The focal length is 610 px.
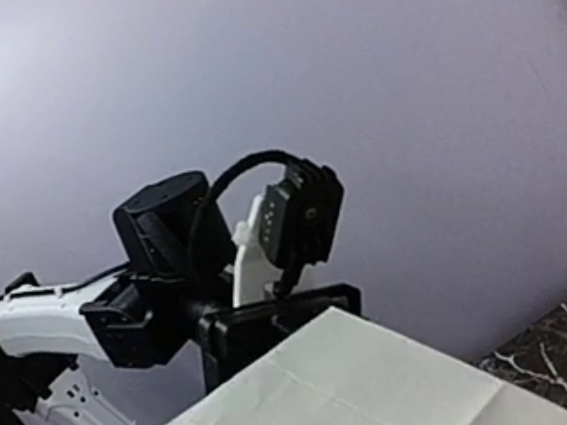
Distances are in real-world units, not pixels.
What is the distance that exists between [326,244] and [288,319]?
1.85 inches

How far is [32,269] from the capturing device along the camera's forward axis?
2.500 ft

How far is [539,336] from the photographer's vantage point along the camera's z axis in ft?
2.469

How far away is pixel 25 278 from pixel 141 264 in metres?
0.272

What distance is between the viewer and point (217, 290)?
387mm

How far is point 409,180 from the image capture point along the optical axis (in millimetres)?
791

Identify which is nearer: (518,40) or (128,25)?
(128,25)

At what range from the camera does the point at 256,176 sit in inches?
30.33

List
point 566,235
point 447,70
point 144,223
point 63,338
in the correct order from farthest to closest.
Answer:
point 566,235, point 447,70, point 63,338, point 144,223

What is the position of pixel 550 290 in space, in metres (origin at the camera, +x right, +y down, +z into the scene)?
(0.397, 0.114, 0.843)

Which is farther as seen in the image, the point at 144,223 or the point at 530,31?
the point at 530,31

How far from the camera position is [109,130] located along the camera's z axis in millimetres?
741

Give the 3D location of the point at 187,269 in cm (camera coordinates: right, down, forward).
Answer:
(-6.1, 3.6, 38.4)

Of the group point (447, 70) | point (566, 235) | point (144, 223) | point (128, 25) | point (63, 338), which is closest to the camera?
point (144, 223)

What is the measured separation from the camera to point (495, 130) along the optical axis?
790 mm

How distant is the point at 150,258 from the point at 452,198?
0.516 metres

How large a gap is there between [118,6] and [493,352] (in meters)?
0.672

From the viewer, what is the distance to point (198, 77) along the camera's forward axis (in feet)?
2.427

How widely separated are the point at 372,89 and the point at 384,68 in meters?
0.032

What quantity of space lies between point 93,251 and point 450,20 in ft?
1.823

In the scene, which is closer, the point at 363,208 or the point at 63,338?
the point at 63,338

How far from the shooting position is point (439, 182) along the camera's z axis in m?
0.796

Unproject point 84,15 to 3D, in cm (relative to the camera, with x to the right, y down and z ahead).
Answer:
(-24.9, -24.7, 71.0)
